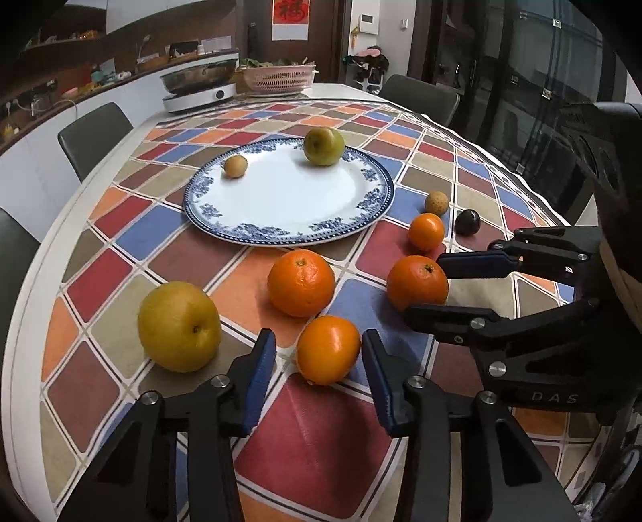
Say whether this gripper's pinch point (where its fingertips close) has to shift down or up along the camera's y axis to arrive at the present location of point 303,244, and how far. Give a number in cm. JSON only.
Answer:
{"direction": "up", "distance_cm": 5.5}

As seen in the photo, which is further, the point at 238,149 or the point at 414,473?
the point at 238,149

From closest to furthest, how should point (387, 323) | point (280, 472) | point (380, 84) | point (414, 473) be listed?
point (414, 473)
point (280, 472)
point (387, 323)
point (380, 84)

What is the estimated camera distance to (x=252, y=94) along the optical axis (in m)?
0.622

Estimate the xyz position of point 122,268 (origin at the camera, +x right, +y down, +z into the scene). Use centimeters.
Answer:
(-17.3, -0.4, 16.8)

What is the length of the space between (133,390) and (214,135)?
42.2cm

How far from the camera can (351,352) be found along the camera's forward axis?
4.52 inches

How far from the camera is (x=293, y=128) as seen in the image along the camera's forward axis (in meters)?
0.382

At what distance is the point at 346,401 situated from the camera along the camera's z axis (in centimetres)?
11.9

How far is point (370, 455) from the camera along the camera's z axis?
0.325 feet

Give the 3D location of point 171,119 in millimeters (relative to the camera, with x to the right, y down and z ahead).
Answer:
(-424, -444, 516)

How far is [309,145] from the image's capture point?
25.5cm

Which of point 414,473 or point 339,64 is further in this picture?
point 339,64

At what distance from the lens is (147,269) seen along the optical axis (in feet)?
0.555

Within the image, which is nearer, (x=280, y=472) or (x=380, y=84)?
(x=280, y=472)

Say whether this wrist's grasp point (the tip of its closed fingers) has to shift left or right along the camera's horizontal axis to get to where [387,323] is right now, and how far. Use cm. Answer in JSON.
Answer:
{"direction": "right", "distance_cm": 4.4}

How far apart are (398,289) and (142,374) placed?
168mm

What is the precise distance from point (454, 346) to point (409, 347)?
34 millimetres

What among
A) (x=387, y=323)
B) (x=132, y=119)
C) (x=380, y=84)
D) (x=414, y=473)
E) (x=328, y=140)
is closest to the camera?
(x=414, y=473)

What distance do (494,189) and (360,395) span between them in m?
0.372

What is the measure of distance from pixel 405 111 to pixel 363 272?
66.8cm

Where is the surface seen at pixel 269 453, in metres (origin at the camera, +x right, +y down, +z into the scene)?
(-0.024, 0.090, 0.098)

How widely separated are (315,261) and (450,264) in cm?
9.2

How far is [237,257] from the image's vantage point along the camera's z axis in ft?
0.591

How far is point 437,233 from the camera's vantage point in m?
0.178

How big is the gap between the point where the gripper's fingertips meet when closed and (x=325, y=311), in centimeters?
2.7

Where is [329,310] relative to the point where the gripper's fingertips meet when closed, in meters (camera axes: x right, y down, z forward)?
(0.007, -0.011, 0.024)
